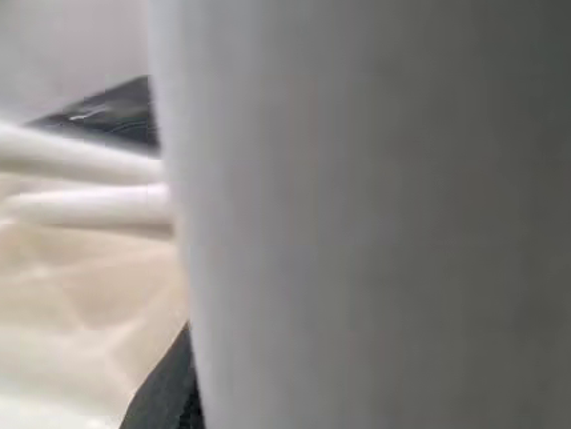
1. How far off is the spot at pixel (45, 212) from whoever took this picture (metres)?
Approximately 0.382 metres.
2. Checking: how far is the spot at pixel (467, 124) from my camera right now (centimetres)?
Approximately 4.2 centimetres.
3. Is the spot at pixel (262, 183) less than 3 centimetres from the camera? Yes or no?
No.
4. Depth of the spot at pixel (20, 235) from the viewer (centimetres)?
Approximately 35.4 centimetres.
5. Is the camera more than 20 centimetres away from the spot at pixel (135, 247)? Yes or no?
Yes.
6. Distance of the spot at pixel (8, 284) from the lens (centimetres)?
Approximately 31.3 centimetres.
